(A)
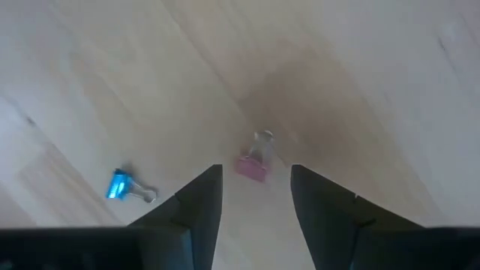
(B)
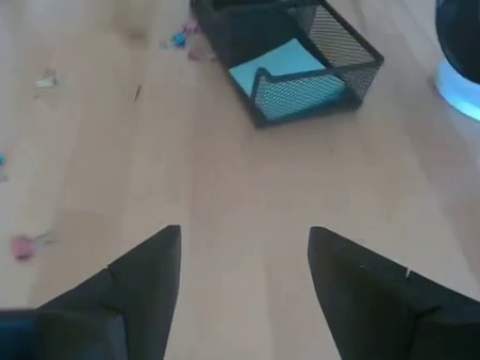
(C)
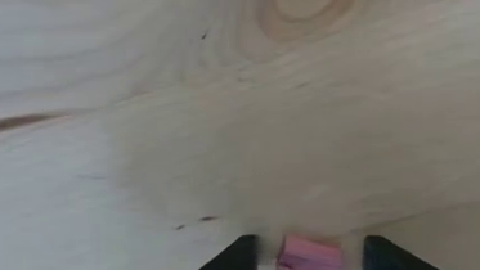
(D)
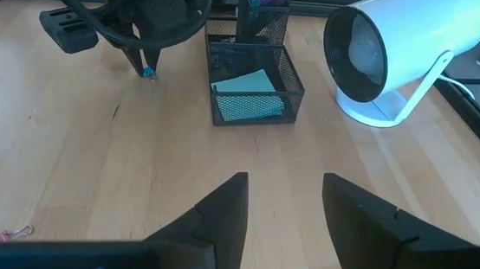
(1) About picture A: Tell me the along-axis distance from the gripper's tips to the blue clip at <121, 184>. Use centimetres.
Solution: About 0.9 centimetres.
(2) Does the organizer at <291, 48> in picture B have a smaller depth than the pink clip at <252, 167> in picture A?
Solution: No.
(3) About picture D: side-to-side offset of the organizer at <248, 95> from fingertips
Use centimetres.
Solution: 2.3 centimetres left.
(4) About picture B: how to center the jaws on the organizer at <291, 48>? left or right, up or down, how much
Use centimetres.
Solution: 6.8 centimetres right, 6.7 centimetres up.
